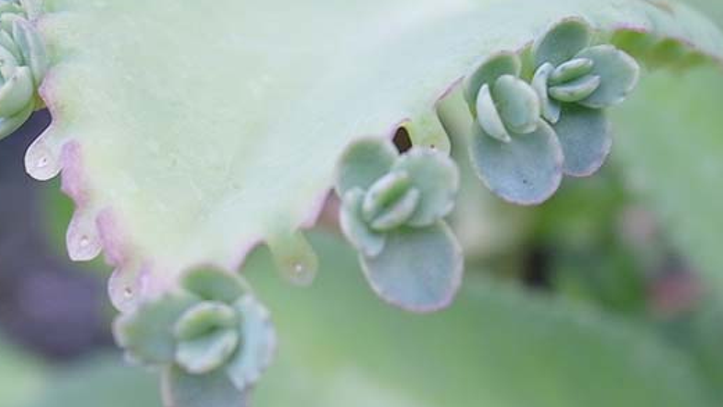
[request] To grasp the small baby plant located at [546, 111], what opening width is needed, in cm?
[reply] 1.2
[request] How far into the scene is the succulent plant located at [201, 350], counting from the camera, in cm?
[reply] 15.1
[request] Guess how far the small baby plant located at [546, 111] is from the lens. [cm]
[reply] 16.3
